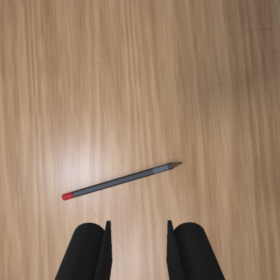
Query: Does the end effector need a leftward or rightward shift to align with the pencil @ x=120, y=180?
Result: That's left.
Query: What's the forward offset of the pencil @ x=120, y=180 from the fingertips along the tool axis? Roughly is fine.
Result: It's 15cm.
